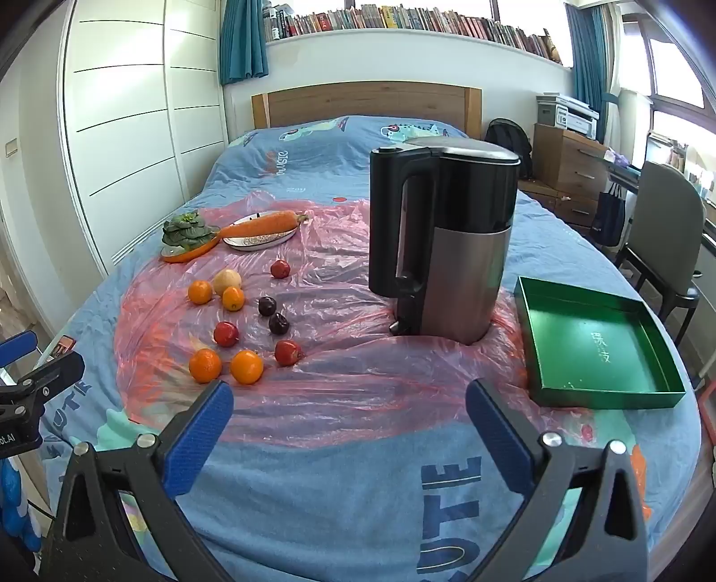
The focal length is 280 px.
<question>Range to the surface at (522, 348)?</question>
<answer>Roughly 30.9 cm.</answer>
<question>Tell me the distance from the camera to the surface at (408, 164).</question>
<answer>Depth: 20.2 cm.</answer>
<question>I'd like the distance from the camera to the surface at (531, 411).</question>
<answer>I'd say 22.8 cm.</answer>
<question>Please report the distance between the lens and the surface at (566, 375).</question>
<answer>The camera is 26.5 cm from the surface at (566, 375).</answer>
